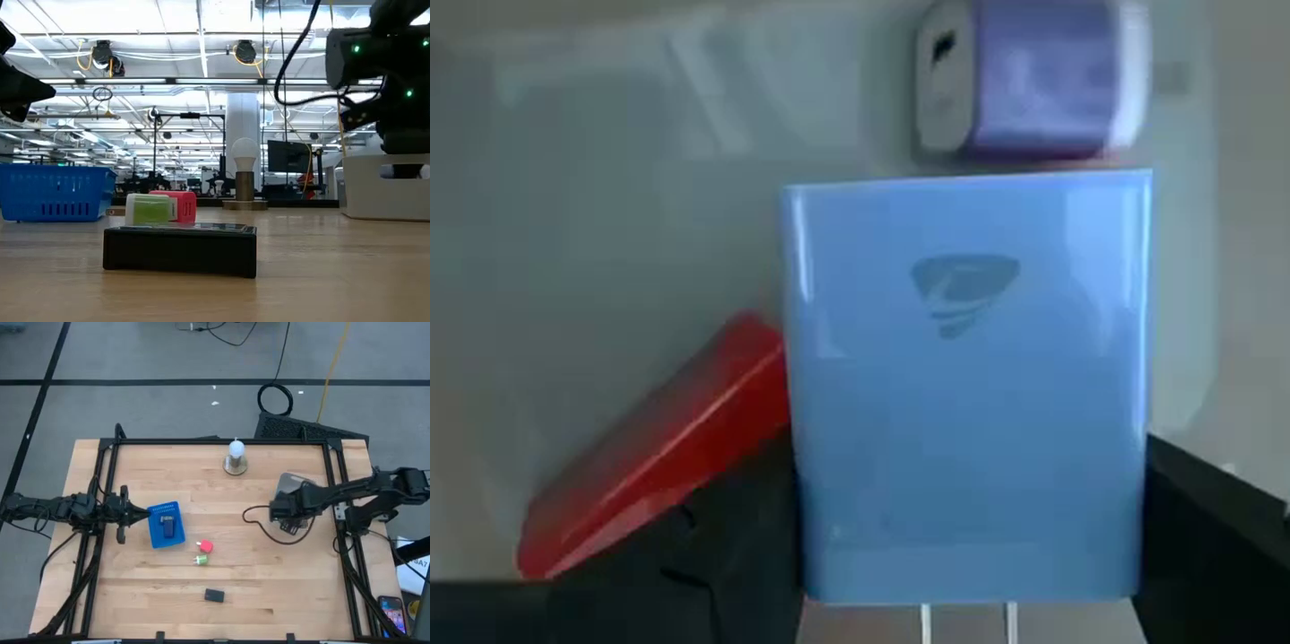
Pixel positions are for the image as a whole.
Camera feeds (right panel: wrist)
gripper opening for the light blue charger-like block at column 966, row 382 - 44 millimetres
